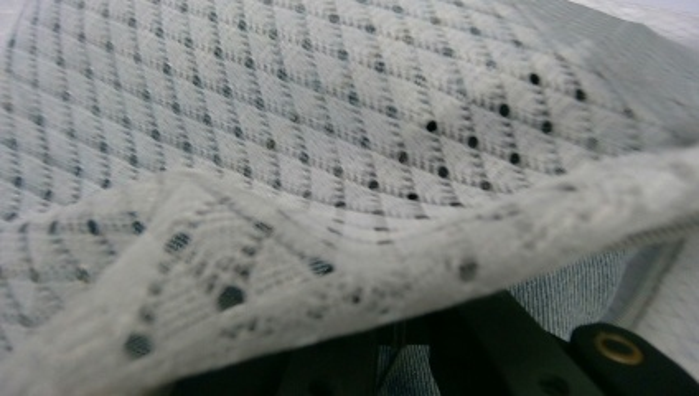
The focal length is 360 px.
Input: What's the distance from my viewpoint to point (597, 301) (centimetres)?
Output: 10.9 cm
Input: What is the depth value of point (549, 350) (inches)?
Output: 2.0 in
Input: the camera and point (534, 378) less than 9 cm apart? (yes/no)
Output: yes
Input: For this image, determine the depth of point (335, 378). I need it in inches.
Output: 1.9 in
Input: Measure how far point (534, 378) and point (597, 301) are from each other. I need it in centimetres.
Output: 8.0 cm
